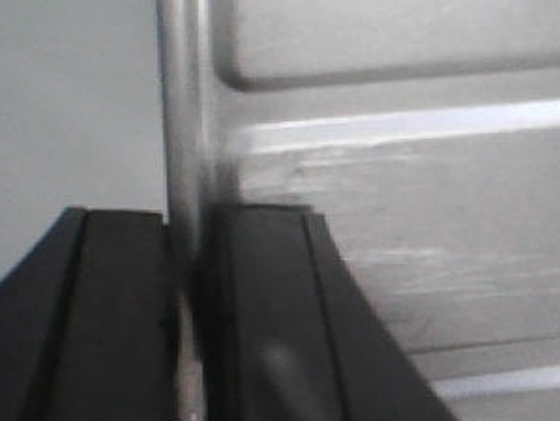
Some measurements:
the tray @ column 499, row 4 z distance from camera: 12.3 centimetres
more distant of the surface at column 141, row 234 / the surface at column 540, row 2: The surface at column 540, row 2
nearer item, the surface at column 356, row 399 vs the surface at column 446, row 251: The surface at column 356, row 399
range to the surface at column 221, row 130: 11.6 centimetres
